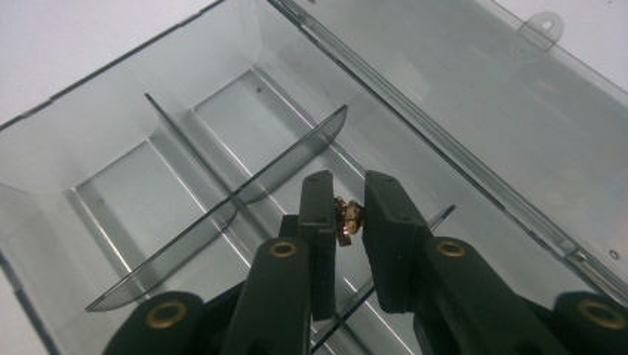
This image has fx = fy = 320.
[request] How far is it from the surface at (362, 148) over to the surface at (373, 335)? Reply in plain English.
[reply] Going straight from the surface at (362, 148) to the surface at (373, 335) covers 0.080 m.
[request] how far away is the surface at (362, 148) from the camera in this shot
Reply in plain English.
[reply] The z-distance from the camera to the surface at (362, 148) is 0.153 m.
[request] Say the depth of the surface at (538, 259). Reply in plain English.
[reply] From the viewpoint of this photo, the surface at (538, 259) is 0.139 m away.
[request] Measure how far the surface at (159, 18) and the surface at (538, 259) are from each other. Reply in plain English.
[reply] Taking depth into account, the surface at (159, 18) and the surface at (538, 259) are 0.232 m apart.
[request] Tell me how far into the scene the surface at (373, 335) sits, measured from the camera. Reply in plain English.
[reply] In camera coordinates, the surface at (373, 335) has a depth of 0.125 m.
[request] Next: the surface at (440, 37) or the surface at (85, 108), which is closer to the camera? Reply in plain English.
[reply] Comparing the surface at (440, 37) with the surface at (85, 108), the nearer to the camera is the surface at (85, 108).
